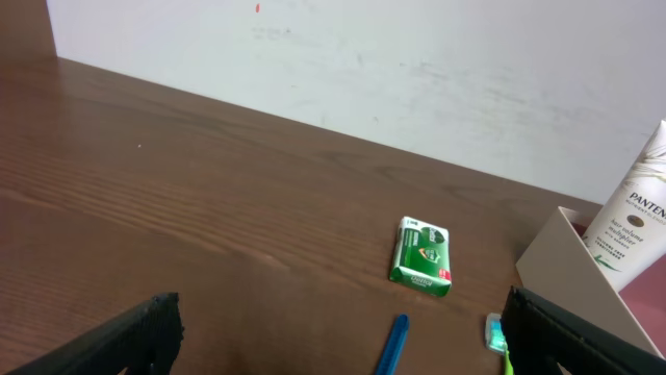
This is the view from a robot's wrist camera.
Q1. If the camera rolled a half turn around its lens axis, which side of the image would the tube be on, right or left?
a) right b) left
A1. b

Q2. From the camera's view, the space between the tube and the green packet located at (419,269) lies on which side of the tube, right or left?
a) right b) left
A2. b

